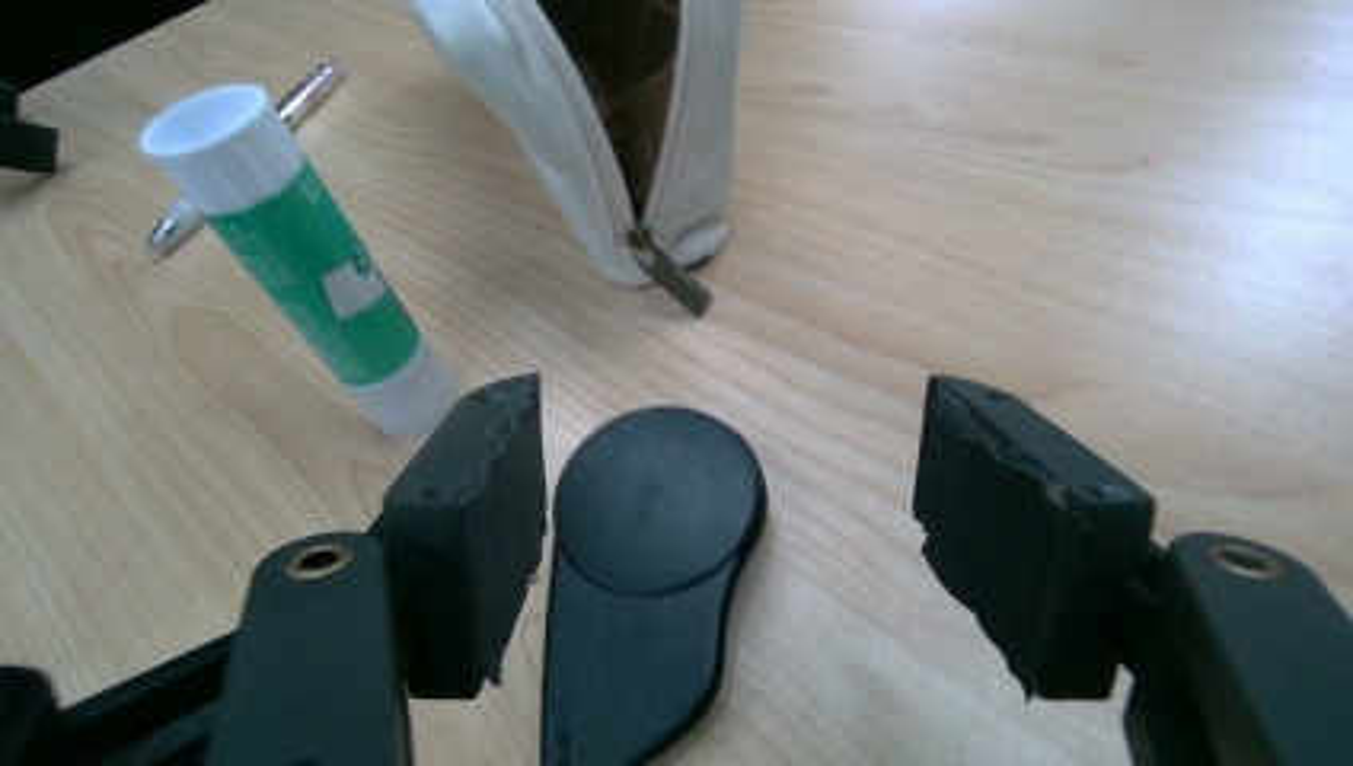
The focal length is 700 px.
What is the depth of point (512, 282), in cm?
23.8
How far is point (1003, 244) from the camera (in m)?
0.209
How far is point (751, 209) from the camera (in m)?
0.240
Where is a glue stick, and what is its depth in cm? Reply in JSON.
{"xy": [218, 142], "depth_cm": 13.0}
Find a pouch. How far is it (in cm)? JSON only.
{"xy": [604, 75], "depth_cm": 18.0}
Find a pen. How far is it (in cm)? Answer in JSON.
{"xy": [320, 84], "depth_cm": 35.1}
